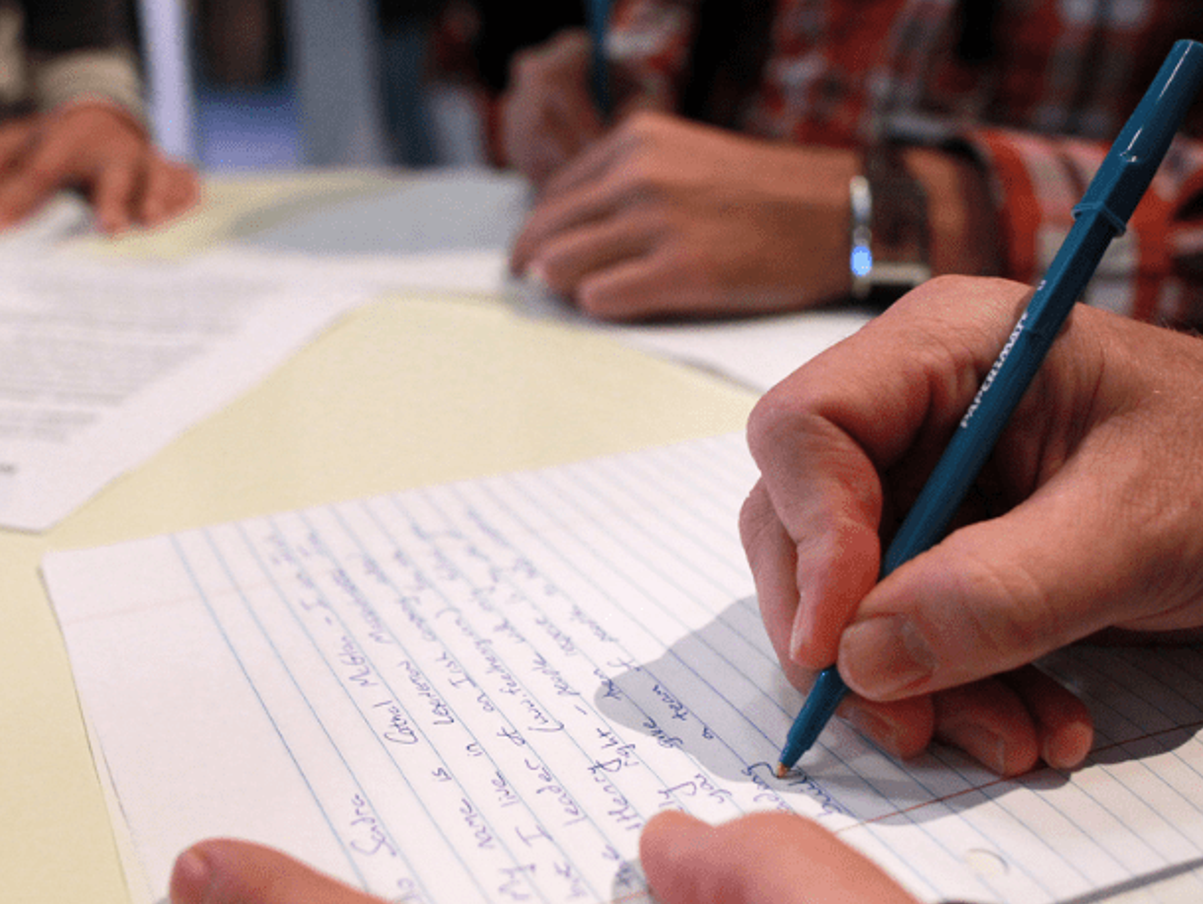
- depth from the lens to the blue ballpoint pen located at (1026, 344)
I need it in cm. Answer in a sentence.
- I'd say 20 cm.
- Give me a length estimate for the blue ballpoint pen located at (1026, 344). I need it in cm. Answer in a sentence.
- It comes to about 14 cm.
